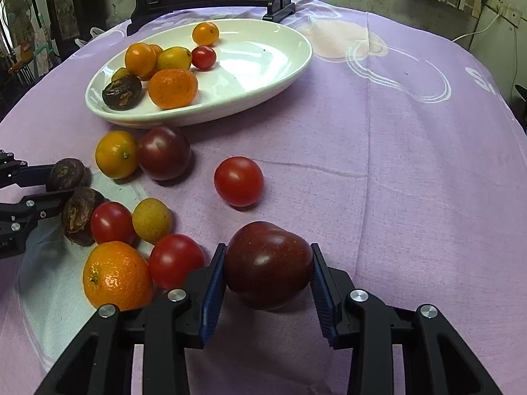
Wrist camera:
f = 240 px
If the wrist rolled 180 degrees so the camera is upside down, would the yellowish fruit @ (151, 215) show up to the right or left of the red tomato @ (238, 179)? right
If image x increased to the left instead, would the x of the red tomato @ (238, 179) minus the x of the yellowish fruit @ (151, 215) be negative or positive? negative
